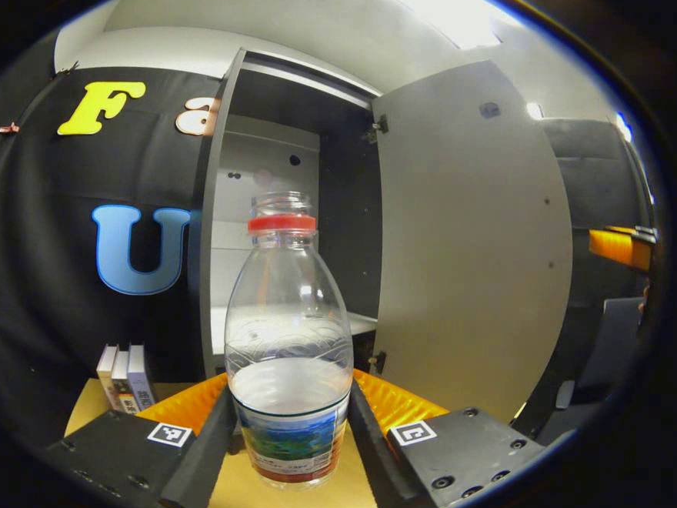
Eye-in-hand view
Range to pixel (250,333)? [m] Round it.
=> Approximately 0.09 m.
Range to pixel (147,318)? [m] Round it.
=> Approximately 0.54 m.
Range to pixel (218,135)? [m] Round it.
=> Approximately 0.29 m.
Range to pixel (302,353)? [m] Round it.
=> Approximately 0.09 m.
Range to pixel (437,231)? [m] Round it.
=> Approximately 0.42 m.
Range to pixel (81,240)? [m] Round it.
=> Approximately 0.40 m.
